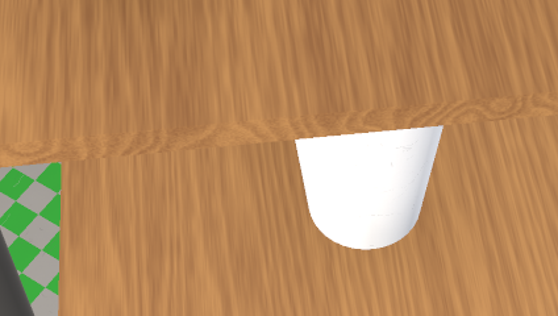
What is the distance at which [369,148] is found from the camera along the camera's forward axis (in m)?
0.427

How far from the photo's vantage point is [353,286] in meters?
0.485

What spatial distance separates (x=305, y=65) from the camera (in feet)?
1.084

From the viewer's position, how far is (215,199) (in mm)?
511

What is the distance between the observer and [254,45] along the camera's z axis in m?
0.335
